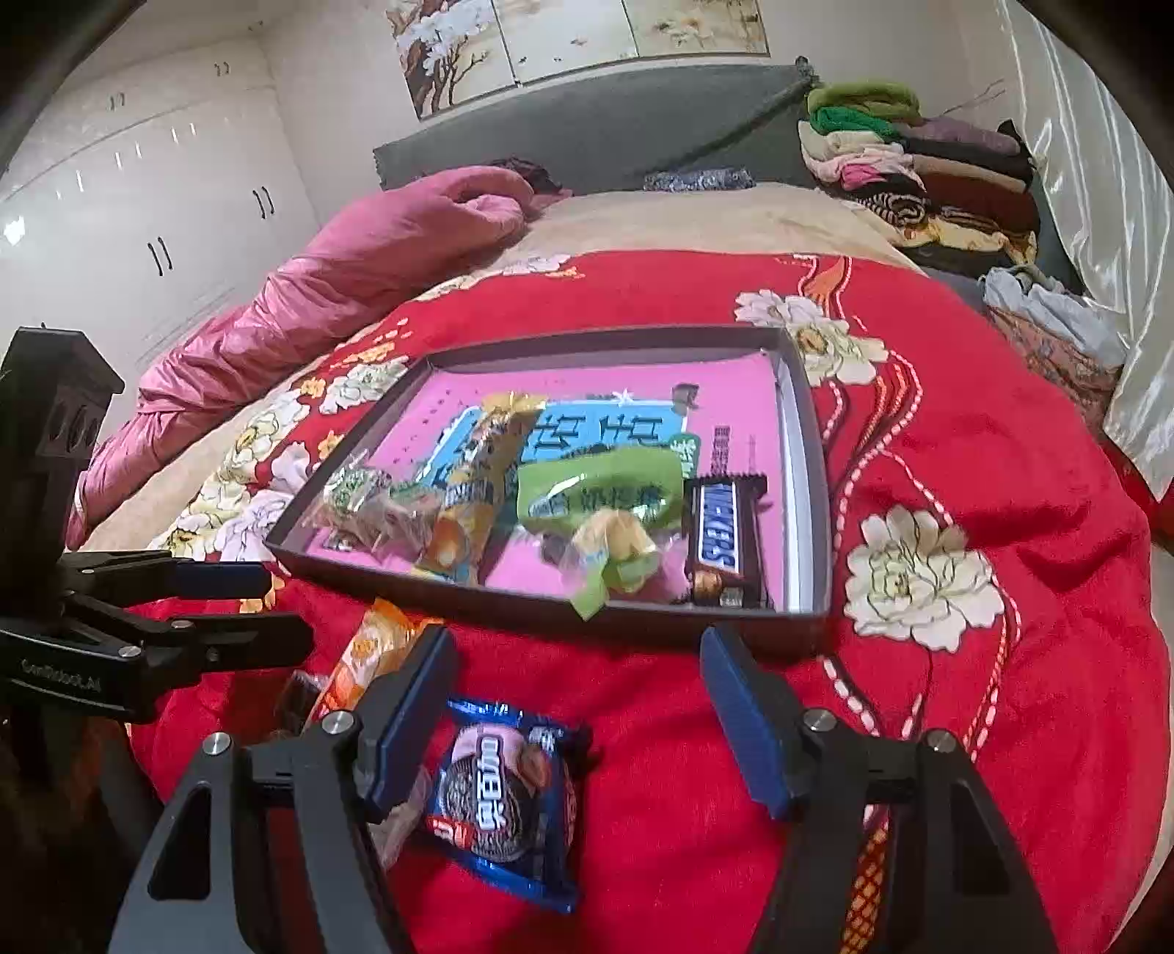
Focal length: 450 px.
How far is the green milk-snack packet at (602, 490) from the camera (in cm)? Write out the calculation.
Actual size ≈ 7.6 cm
Edges: (518, 497), (682, 485)
Apparent size = √((682 - 518)² + (497 - 485)²) = 164 px
Distance = focal length · actual size / apparent size = 450 · 7.6 / 164 = 20.9 cm
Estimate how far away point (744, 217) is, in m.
0.783
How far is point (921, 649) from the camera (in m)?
0.132
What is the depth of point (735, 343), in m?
0.291
